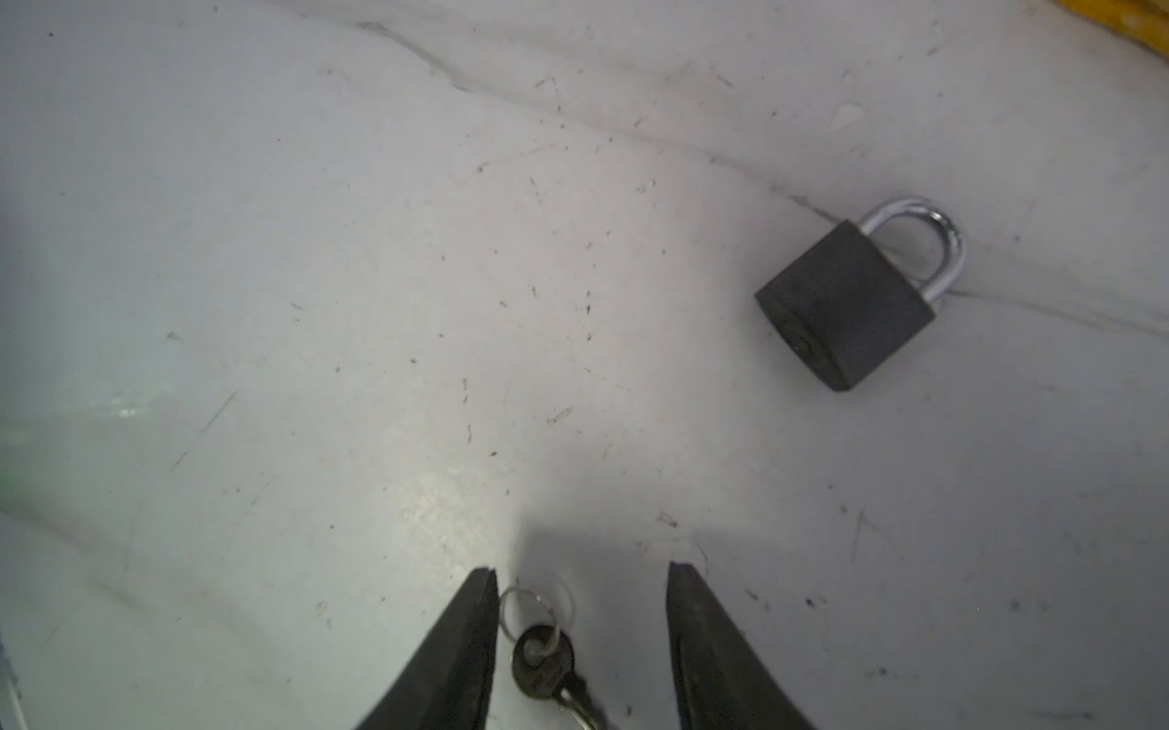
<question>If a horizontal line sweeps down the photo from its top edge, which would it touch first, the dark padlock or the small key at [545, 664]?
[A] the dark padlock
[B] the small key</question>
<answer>A</answer>
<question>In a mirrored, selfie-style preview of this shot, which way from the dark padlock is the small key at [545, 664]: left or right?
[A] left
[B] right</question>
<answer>B</answer>
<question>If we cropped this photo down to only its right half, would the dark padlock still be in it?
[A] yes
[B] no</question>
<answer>A</answer>
